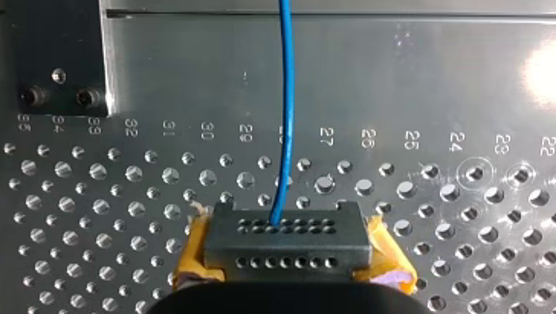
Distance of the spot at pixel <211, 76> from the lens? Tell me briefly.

About 22.4 centimeters.

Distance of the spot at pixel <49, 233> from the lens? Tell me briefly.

About 26.0 centimeters.

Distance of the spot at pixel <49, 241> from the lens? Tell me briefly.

About 26.1 centimeters.

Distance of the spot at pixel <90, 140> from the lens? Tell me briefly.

About 24.2 centimeters.

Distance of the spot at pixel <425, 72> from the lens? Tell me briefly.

About 20.9 centimeters.

